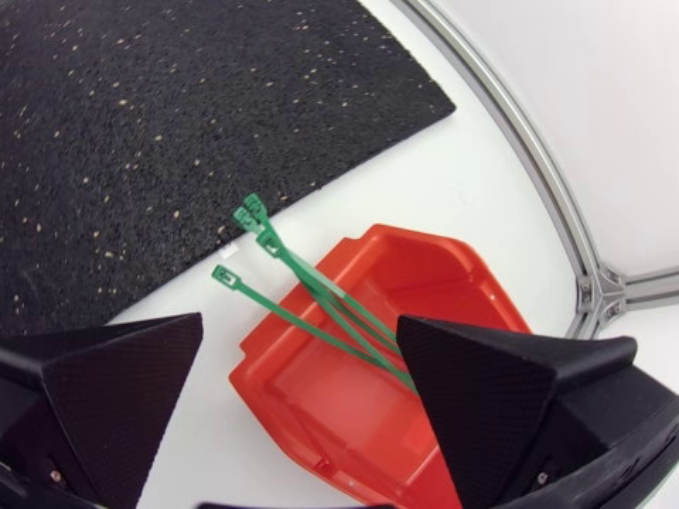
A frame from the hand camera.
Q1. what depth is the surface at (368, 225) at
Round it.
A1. 29 centimeters

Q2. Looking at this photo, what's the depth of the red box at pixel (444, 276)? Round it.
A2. 20 centimeters

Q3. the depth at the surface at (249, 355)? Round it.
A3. 18 centimeters

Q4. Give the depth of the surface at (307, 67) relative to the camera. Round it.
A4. 29 centimeters

